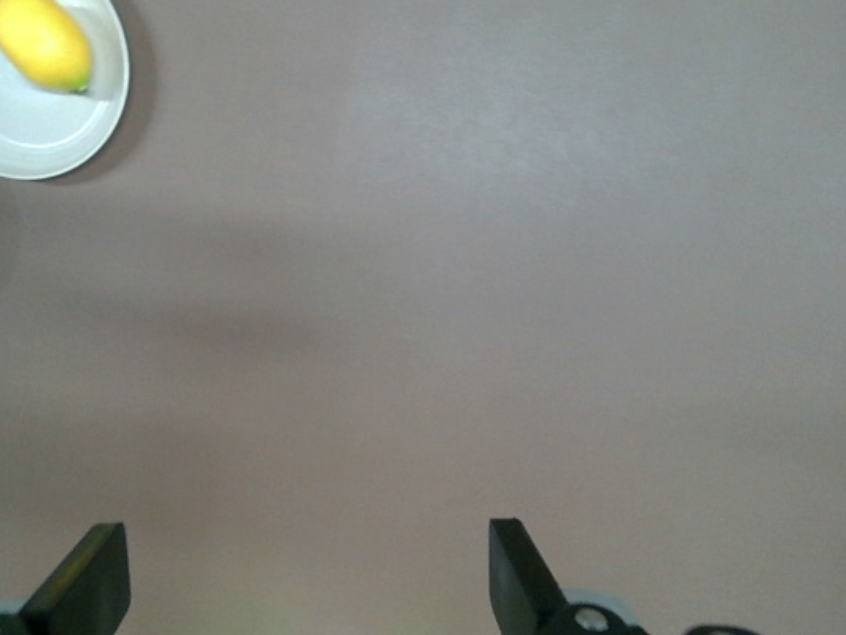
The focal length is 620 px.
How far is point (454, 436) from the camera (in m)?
0.609
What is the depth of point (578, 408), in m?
0.598
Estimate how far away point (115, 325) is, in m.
0.597
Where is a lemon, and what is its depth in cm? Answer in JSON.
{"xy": [40, 38], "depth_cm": 48.2}
